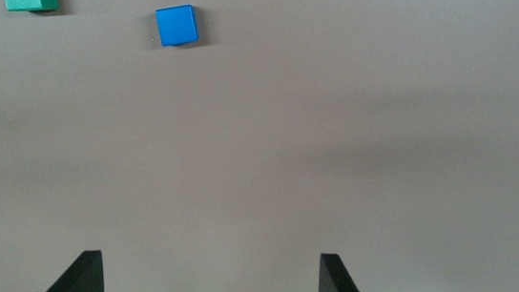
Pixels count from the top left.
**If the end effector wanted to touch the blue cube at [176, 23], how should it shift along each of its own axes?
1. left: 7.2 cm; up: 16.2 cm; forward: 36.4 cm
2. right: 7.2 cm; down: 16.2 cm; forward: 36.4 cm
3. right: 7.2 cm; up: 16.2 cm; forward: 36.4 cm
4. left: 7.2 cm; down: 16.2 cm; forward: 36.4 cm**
1

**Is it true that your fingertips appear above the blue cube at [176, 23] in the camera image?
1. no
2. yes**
1

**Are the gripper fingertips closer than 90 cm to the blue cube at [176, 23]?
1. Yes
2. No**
1

